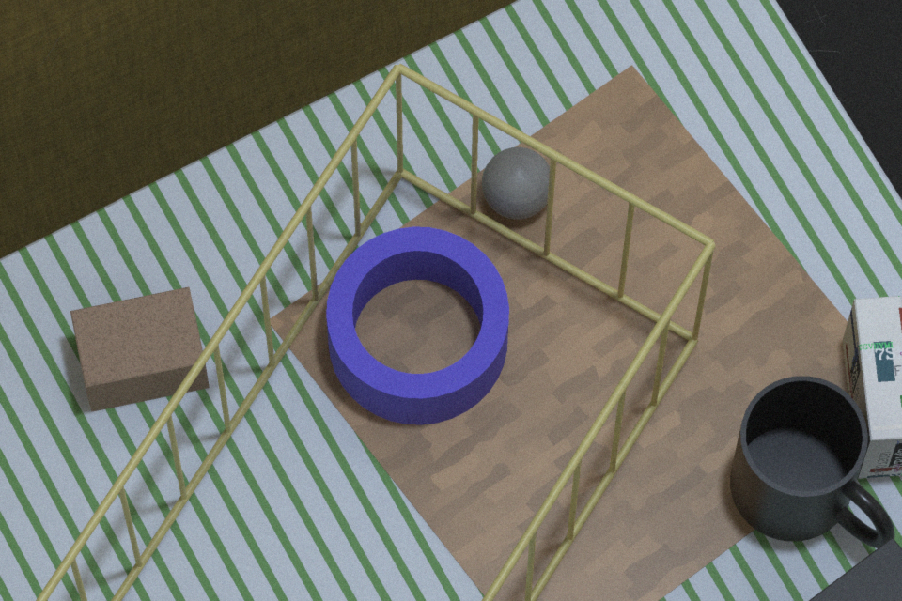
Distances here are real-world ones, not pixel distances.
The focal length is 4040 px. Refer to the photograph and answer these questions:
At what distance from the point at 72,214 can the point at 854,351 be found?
688 millimetres

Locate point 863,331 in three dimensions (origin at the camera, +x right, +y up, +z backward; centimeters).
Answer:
(23.6, -1.7, -231.3)

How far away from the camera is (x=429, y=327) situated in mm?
2389

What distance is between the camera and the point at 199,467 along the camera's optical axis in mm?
2354

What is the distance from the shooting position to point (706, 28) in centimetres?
245.8

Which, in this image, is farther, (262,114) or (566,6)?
(262,114)

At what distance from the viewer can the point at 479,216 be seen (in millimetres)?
2407

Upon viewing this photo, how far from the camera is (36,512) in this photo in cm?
235.0

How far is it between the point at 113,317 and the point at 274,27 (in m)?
0.412

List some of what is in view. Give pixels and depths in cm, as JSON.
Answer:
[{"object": "mug", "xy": [804, 464], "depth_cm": 235.7}, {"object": "ball", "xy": [516, 183], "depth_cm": 237.7}]

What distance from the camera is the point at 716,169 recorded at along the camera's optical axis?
2.425 meters

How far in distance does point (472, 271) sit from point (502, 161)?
0.249 feet

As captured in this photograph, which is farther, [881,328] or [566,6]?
[566,6]

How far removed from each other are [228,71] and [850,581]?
2.469 ft

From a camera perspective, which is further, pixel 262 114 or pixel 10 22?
pixel 262 114

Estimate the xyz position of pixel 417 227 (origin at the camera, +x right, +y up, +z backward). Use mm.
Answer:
(-19, 42, -2360)

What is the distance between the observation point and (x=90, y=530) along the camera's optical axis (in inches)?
85.68

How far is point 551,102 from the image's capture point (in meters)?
2.441
